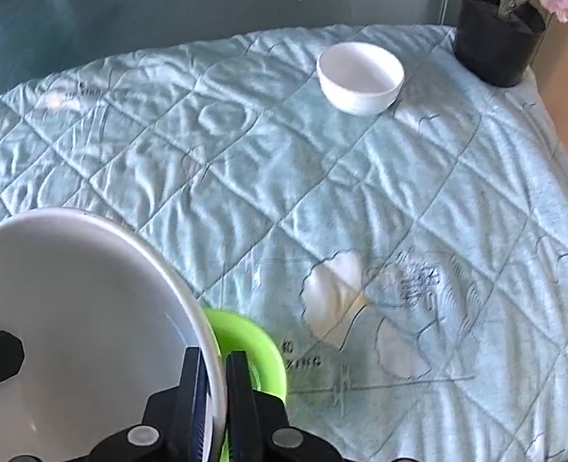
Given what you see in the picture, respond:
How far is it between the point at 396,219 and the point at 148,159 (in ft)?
0.935

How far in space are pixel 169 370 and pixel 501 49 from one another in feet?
1.778

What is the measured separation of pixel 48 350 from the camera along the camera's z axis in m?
0.127

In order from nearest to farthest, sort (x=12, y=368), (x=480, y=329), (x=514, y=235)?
(x=12, y=368)
(x=480, y=329)
(x=514, y=235)

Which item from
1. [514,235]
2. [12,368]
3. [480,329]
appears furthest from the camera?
[514,235]

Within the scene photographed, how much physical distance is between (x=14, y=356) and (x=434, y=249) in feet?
1.166

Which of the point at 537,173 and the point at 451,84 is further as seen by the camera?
the point at 451,84

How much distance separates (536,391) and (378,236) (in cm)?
22.6

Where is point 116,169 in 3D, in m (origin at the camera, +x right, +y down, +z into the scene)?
(-0.198, -0.076, 0.429)

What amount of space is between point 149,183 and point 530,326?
0.435 meters

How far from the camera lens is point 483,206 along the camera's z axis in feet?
1.262

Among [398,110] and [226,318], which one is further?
[398,110]

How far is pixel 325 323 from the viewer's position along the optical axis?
0.338 meters

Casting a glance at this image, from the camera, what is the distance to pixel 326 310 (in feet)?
1.128

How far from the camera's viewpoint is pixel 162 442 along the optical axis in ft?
0.227

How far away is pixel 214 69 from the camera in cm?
48.5

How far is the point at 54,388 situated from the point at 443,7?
739mm

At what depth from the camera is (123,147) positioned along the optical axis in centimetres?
44.5

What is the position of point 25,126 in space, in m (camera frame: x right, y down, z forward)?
(-0.384, -0.168, 0.481)

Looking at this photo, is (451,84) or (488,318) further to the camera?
(451,84)

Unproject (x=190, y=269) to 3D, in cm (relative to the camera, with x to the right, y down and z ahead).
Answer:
(-9.1, 3.7, 36.7)

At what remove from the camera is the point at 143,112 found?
470mm

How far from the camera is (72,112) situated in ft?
1.589
